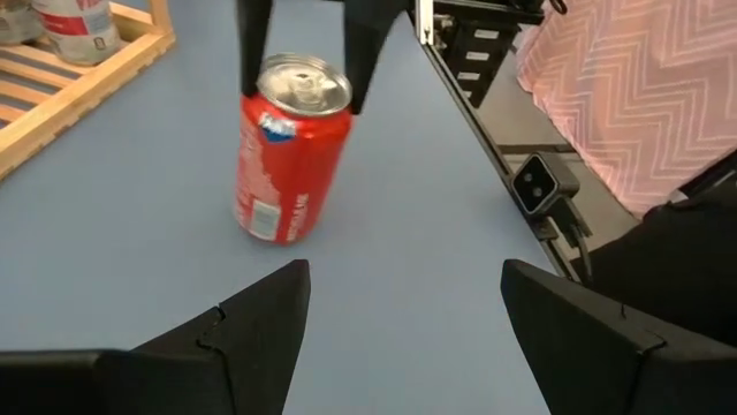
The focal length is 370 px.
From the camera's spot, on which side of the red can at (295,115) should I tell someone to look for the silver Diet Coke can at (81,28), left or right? Left.
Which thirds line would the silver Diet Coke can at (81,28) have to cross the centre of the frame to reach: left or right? Right.
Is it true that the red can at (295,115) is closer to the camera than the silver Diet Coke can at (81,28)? Yes.
